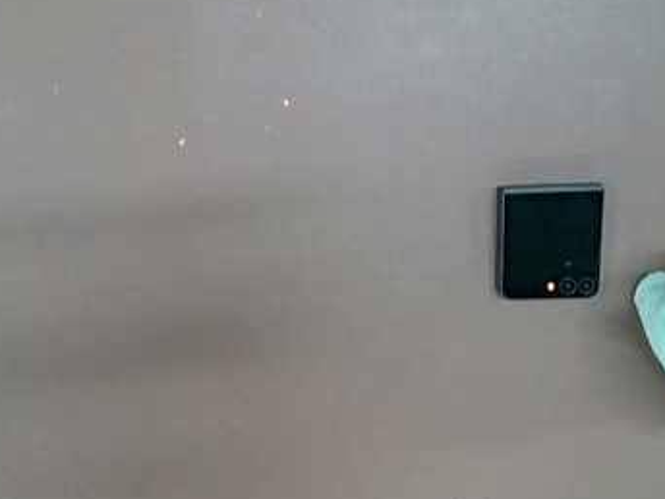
Tell me the distance between the camera and the surface at (101, 360). Answer in centimeters.
~57.6 centimeters.

More than 25 centimeters between the camera and the surface at (532, 302)?
Yes.

i need the depth for the surface at (430, 57)
Answer in centimeters.
~53.5 centimeters.

How far is the surface at (306, 285) from me, looking through this camera (centimeters)?
~56.6 centimeters.

How far into the scene is the surface at (536, 72), counting from the camera (centimeters)?
~53.8 centimeters.

